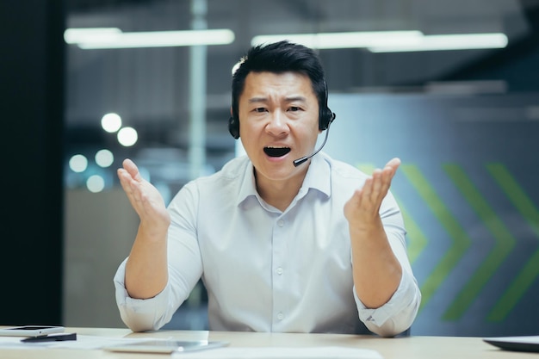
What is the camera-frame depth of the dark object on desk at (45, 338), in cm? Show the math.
Edge pixels: (21, 339), (76, 337)
True size across the line of sight ≈ 8.8 cm
Apparent size = √((76 - 21)² + (339 - 337)²) = 55 px
Focal length ≈ 1260 px
Distance from the camera = focal length × true size / apparent size = 1260 × 8.8 / 55 = 201.6 cm
